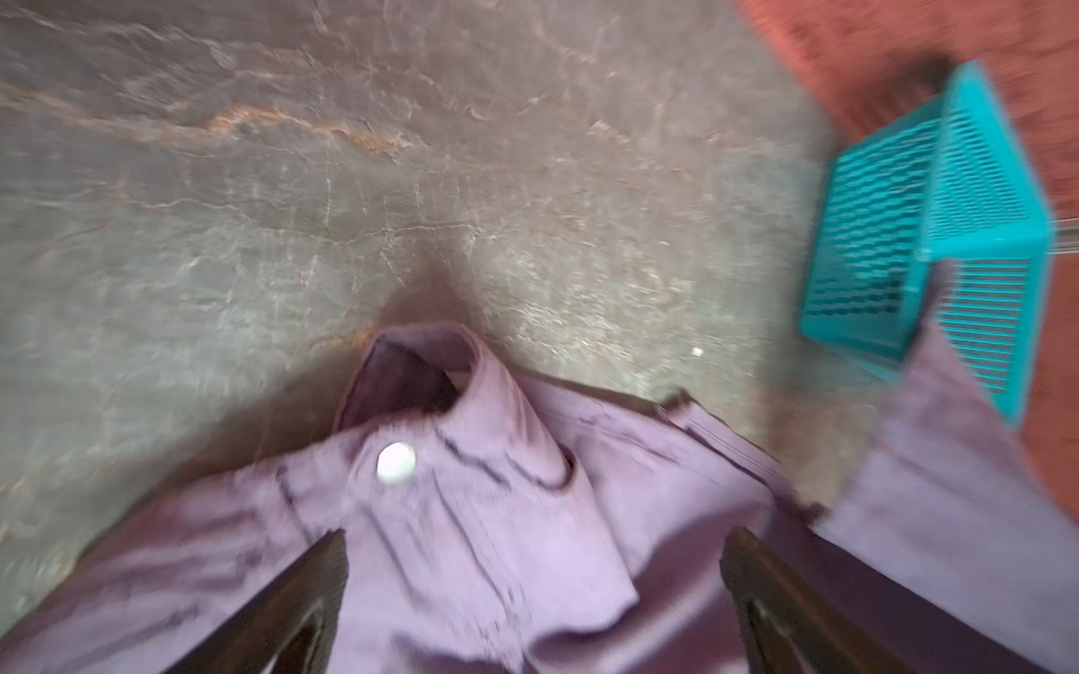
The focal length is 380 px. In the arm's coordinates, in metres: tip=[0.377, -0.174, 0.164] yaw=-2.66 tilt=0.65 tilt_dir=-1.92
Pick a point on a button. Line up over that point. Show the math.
Button: at (396, 463)
Where the gripper would land: (454, 457)
Error right in the picture ~ -0.020 m
Error up in the picture ~ -0.005 m
Picture right, in the arm's axes = (cos(yaw), sin(yaw)) = (cos(-2.66), sin(-2.66)) = (-0.886, -0.463)
Picture up, in the arm's axes = (-sin(yaw), cos(yaw)) = (0.463, -0.886)
Move = error right * picture right + error up * picture up = -0.020 * (-0.886, -0.463) + (-0.005) * (0.463, -0.886) = (0.015, 0.014) m
Target = tip + move = (0.377, -0.174) + (0.015, 0.014) = (0.392, -0.160) m
Length of the move = sqrt(0.015**2 + 0.014**2) = 0.021 m
Already lined up (within 0.02 m)? 0.021 >= 0.02, so no
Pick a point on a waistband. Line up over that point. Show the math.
Waistband: at (408, 372)
Where the gripper would land: (454, 457)
Error right in the picture ~ -0.005 m
Error up in the picture ~ 0.024 m
Picture right, in the arm's axes = (cos(yaw), sin(yaw)) = (cos(-2.66), sin(-2.66)) = (-0.886, -0.463)
Picture up, in the arm's axes = (-sin(yaw), cos(yaw)) = (0.463, -0.886)
Move = error right * picture right + error up * picture up = -0.005 * (-0.886, -0.463) + 0.024 * (0.463, -0.886) = (0.016, -0.019) m
Target = tip + move = (0.377, -0.174) + (0.016, -0.019) = (0.393, -0.193) m
Length of the move = sqrt(0.016**2 + (-0.019)**2) = 0.025 m
Already lined up (within 0.02 m)? 0.025 >= 0.02, so no
